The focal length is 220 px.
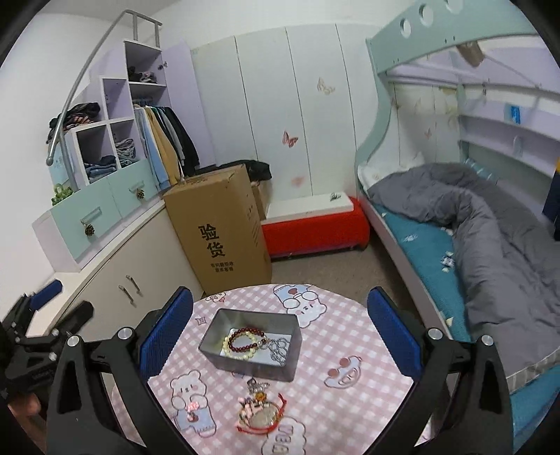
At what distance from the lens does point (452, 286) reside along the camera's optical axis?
61.7 cm

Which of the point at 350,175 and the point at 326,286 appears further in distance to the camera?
the point at 350,175

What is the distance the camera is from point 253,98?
1.427 m

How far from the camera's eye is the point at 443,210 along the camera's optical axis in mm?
891

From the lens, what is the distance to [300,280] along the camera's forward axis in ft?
4.918

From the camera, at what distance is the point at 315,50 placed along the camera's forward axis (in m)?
1.206

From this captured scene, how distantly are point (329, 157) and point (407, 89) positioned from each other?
36.76 inches

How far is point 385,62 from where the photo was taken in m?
1.007

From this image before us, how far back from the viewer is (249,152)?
164.0 cm

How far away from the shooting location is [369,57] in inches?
46.43

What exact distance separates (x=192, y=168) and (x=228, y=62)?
0.895 meters

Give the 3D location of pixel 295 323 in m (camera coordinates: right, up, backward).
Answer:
(0.025, -0.145, -0.307)

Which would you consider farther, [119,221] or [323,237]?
[323,237]

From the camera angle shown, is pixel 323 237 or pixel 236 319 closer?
pixel 236 319

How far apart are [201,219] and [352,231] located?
1.042 meters

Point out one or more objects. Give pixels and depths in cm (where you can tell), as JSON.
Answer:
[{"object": "silver chain necklace", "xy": [278, 350]}, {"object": "red cord", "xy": [260, 411]}, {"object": "red bench", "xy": [315, 228], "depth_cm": 151.5}, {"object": "tall cardboard box", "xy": [220, 230], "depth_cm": 116.5}, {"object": "grey quilt", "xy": [490, 228]}, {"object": "dark red bead bracelet", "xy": [244, 338]}]

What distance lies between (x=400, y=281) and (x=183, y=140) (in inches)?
71.43

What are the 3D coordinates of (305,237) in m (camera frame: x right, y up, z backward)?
(0.189, -0.072, -1.556)
